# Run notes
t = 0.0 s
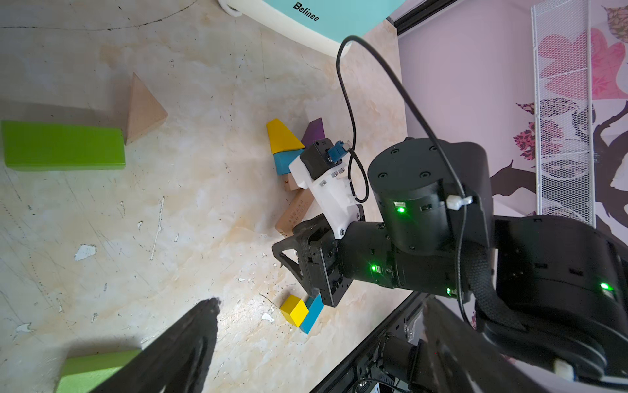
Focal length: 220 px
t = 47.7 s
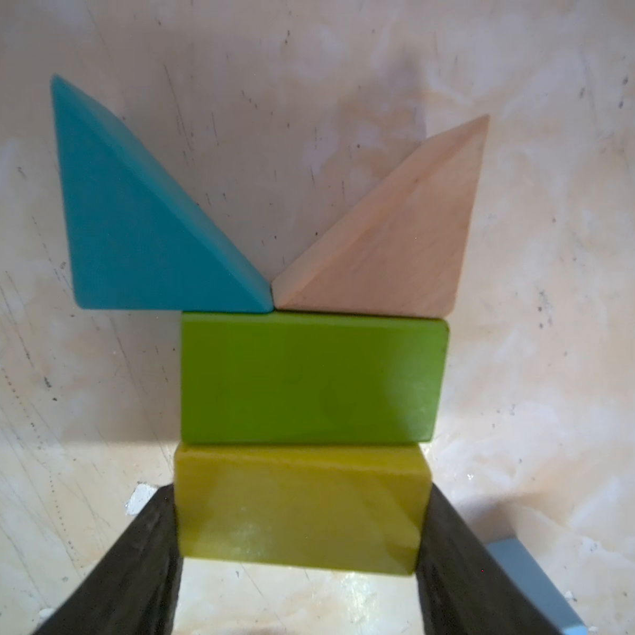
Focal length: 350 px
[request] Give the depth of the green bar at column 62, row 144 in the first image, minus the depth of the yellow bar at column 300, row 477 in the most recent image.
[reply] 8.1 cm
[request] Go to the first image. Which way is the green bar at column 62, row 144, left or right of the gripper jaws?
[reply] left
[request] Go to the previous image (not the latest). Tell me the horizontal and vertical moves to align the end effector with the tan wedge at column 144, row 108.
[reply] left: 15.3 cm, then up: 5.9 cm
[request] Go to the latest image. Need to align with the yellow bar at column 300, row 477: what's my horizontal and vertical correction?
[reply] right: 0.2 cm, then up: 2.1 cm
